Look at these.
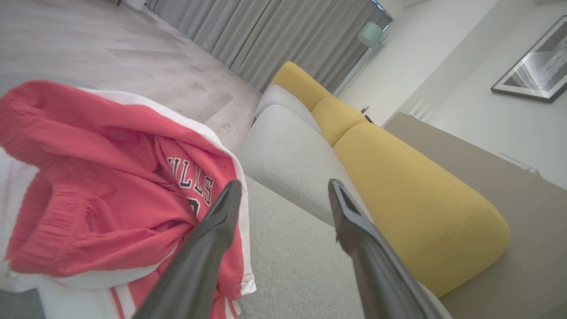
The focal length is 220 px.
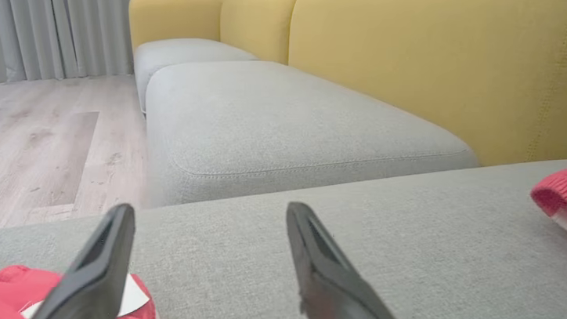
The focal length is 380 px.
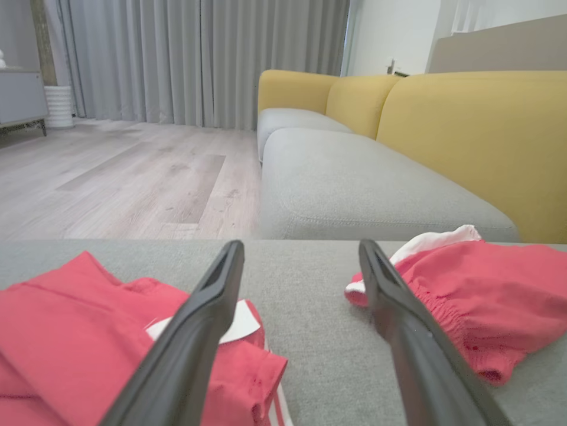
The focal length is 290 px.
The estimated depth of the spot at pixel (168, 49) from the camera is 123.0 in.
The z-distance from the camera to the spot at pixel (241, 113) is 135.1 in.
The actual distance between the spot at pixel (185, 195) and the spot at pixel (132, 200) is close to 9.2 in.
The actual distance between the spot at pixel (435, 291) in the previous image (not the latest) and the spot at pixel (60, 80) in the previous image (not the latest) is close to 136.3 in.
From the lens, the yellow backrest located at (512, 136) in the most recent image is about 28.1 in away.
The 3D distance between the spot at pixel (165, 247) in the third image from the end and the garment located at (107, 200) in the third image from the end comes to 2.2 in.
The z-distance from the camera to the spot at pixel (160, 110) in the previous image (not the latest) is 35.8 in.
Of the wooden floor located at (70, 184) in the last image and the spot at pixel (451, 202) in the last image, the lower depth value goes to the spot at pixel (451, 202) in the last image.
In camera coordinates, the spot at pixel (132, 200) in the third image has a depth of 53.8 in.
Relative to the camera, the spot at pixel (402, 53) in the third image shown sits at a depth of 76.1 in.
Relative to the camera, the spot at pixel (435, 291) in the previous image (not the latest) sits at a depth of 10.8 in.
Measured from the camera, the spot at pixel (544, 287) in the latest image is 9.4 in away.
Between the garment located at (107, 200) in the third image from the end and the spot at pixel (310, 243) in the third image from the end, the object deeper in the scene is the spot at pixel (310, 243) in the third image from the end.
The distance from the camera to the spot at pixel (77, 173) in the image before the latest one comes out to 51.5 in.
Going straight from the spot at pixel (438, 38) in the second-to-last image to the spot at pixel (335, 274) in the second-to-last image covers 36.2 in.
